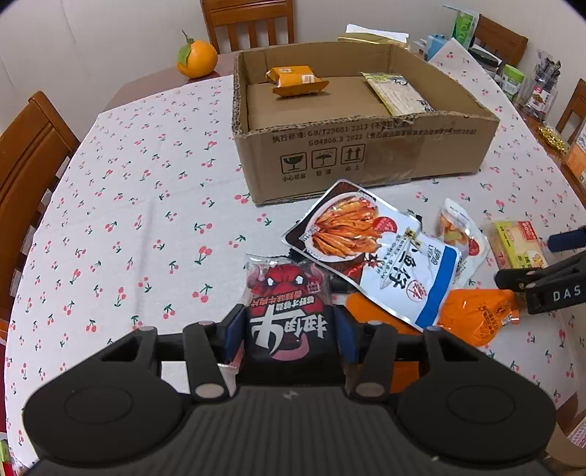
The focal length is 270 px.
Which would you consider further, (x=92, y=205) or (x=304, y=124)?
(x=92, y=205)

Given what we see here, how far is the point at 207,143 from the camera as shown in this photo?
301 millimetres

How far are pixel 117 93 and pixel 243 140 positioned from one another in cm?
55.7

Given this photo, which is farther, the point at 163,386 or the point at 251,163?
the point at 251,163

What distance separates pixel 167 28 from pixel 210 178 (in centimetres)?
114.7

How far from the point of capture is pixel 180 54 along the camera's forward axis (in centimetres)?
38.4

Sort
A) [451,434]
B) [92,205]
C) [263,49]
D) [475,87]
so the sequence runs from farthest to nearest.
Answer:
[475,87], [263,49], [92,205], [451,434]

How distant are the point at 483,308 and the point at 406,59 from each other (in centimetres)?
36.0

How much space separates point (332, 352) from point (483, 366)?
0.070 meters

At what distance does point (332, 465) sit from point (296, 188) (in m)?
0.209

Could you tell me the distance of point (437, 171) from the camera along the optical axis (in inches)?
9.36

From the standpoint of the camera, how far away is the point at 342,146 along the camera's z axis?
19.6 cm

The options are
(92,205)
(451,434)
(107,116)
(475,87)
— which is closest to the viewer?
(451,434)

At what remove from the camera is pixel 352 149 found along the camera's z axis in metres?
0.200

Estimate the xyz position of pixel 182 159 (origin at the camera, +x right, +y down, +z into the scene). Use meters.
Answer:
(-0.124, -0.101, 0.288)

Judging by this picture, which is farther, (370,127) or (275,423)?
(370,127)

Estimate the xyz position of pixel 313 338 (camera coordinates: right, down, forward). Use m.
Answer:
(0.011, 0.042, 0.120)

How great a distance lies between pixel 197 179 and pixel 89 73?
1.336m

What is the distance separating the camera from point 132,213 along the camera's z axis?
0.249m

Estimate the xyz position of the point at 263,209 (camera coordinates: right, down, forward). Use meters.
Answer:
(-0.023, -0.032, 0.238)

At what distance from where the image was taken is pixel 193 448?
4.0 centimetres

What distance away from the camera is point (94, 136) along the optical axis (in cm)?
36.1

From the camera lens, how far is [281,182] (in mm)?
218
